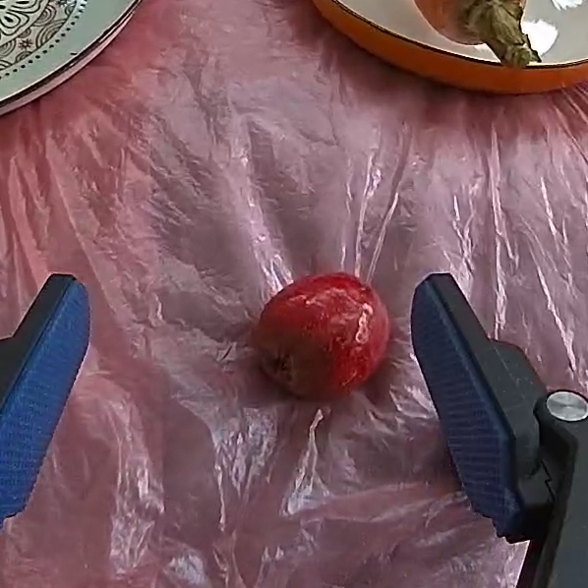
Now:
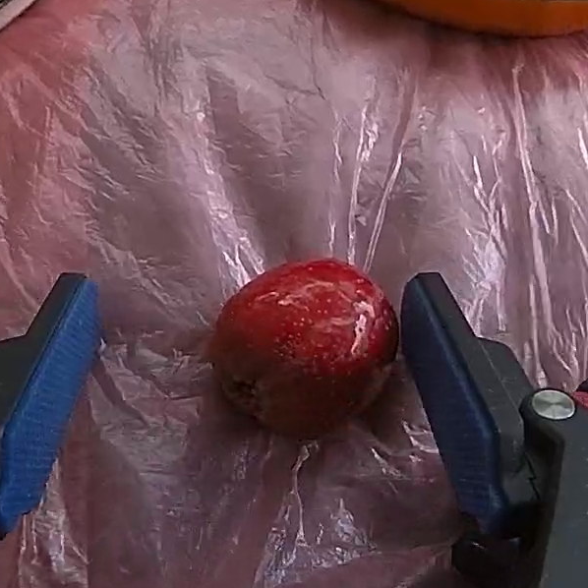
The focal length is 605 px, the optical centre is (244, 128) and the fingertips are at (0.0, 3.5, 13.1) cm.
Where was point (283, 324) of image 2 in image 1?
[309, 317]
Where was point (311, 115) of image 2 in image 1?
[329, 160]
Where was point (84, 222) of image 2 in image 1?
[156, 242]
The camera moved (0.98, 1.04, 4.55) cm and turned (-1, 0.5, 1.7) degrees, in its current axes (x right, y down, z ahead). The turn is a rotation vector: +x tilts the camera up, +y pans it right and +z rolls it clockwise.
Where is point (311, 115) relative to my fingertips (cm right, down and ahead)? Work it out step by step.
Same point in image 1: (329, 160)
Lens distortion: small
With the camera's turn undone = (329, 160) rotated by (1, -0.5, -1.7) degrees = (324, 147)
Disparity in y = 147 - 115 = 32 px
Pixels from centre = 147 - 128 = 19 px
Depth = (focal length × move down - pixels from centre × move ahead) / disparity = (605 × 1.04 - 19 × 4.55) / 32 = (629.2 - 86.45) / 32 = 542.75 / 32 = 17.0 cm
Right of the camera = (x - centre x) × depth / focal length = (311 - 244) × 17.0 / 605 = 1.9 cm
Down from the camera = (y - centre y) × depth / focal length = (115 - 128) × 17.0 / 605 = -0.4 cm
Offset = (right, down, depth) - fingertips = (1.9, -0.4, 17.0) - (0.0, 3.5, 13.1) = (1.9, -3.9, 3.9) cm
Is that point where the fingertips would close? no
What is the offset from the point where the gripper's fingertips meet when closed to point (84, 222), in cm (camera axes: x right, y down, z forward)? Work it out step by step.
Same point in image 1: (156, 242)
Lens distortion: small
With the camera's turn undone = (156, 242) rotated by (1, -0.5, -1.7) degrees = (154, 234)
Disparity in x = 154 - 84 = 70 px
Pixels from centre = 154 - 244 = -90 px
Depth = (focal length × move right - pixels from centre × move ahead) / disparity = (605 × 0.98 - (-90) × 4.55) / 70 = (592.9 - (-409.5)) / 70 = 1002.4 / 70 = 14.3 cm
Right of the camera = (x - centre x) × depth / focal length = (84 - 244) × 14.3 / 605 = -3.8 cm
Down from the camera = (y - centre y) × depth / focal length = (222 - 128) × 14.3 / 605 = 2.2 cm
Offset = (right, down, depth) - fingertips = (-3.8, 2.2, 14.3) - (0.0, 3.5, 13.1) = (-3.8, -1.3, 1.2) cm
Is that point where the fingertips would close? no
